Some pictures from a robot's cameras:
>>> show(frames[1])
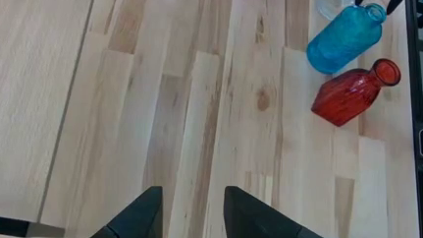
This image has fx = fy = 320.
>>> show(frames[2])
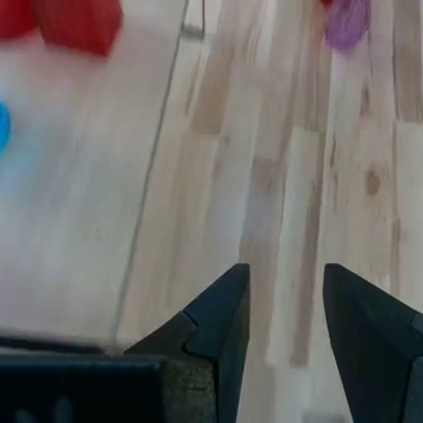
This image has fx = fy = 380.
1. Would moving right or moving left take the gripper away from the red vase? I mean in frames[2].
right
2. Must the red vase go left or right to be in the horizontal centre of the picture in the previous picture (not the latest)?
left
